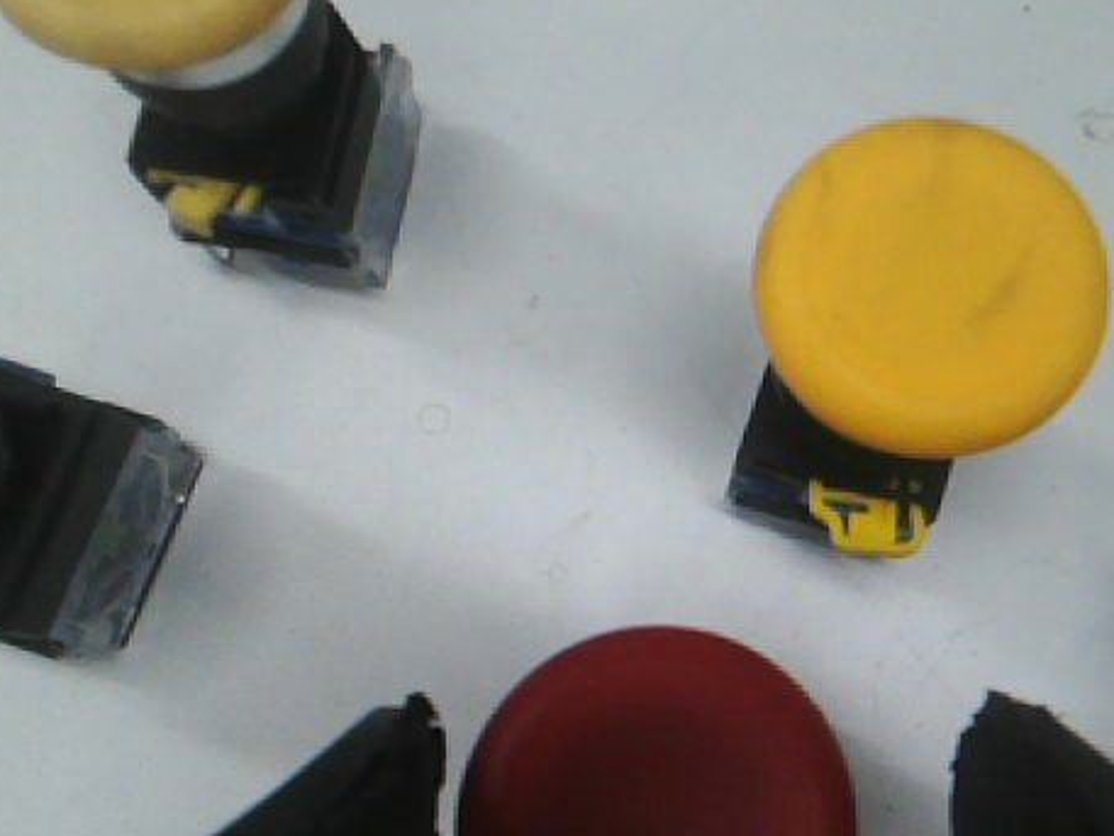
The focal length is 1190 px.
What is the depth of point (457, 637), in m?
0.191
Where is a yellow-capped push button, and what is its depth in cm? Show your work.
Location: (929, 276)
Opposite edges: (756, 287), (1105, 287)
Apparent size = 1105 − 756 = 349 px
True size ≈ 3.7 cm
Distance = focal length × true size / apparent size = 1190 × 3.7 / 349 = 12.6 cm
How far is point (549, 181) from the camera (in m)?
0.207
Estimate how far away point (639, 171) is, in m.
0.208
